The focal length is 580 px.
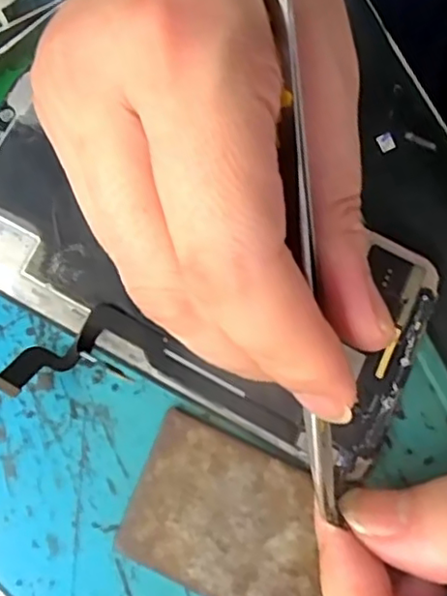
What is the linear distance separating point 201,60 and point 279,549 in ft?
0.42

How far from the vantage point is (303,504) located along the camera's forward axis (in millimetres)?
172

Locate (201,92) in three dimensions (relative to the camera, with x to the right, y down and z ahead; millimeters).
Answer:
(-4, -35, 96)

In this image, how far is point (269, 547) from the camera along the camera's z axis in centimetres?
17.1

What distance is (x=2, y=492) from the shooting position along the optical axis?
0.541ft

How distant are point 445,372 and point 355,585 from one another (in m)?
0.06

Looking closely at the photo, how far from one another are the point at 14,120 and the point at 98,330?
0.07m

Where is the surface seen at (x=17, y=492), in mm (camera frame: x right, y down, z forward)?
(-55, 49, 165)

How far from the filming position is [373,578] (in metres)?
0.15

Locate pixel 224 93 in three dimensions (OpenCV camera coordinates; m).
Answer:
(0.000, -0.035, 0.096)

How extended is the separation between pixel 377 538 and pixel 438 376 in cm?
4.7

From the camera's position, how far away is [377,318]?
0.13 meters

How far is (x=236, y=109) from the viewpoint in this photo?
9.7cm

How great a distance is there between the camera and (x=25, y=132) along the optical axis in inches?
6.50

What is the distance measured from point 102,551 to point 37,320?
6.0 cm

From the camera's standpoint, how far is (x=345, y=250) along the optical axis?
0.13 m

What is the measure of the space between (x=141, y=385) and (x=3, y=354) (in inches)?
1.56

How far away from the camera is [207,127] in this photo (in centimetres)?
9.6
